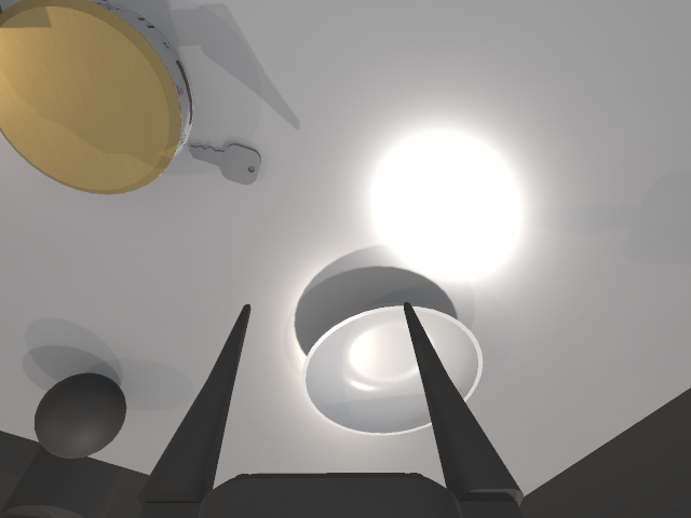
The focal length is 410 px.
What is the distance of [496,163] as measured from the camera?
9.64 inches

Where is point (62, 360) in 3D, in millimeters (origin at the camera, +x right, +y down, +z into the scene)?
(-210, 76, 293)

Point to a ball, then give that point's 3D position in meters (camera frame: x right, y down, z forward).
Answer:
[80, 416], at (-0.173, 0.103, 0.260)

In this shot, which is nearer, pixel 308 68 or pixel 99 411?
pixel 308 68

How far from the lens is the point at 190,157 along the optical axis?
0.226 metres

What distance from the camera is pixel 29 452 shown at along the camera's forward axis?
146.4 centimetres

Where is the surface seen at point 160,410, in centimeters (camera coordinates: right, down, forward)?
(-15.1, 12.4, 32.8)

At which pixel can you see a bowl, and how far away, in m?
(383, 369), 0.319 m

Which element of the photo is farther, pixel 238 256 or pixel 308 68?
pixel 238 256

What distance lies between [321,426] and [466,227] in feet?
0.694

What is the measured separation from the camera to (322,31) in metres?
0.201

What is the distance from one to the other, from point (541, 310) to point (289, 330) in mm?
182

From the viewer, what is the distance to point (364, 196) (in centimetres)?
24.8

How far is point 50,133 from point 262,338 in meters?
0.181

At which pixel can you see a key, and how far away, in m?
(231, 161), 0.226 m

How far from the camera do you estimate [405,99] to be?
22.1 centimetres

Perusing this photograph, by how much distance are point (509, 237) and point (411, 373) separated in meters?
0.127

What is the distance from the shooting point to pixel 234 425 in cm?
34.5

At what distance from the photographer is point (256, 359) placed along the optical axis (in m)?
0.308

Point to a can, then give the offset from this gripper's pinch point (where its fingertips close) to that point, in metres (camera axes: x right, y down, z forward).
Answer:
[86,93], offset (-0.105, -0.091, 0.007)
